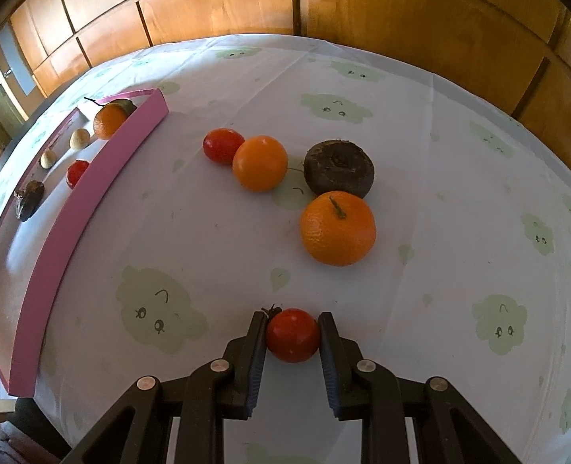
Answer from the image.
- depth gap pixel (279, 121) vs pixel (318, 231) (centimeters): 7.7
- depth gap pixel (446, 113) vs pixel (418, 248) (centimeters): 7.0
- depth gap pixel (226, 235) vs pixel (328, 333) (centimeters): 4.8
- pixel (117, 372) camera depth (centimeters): 10.5
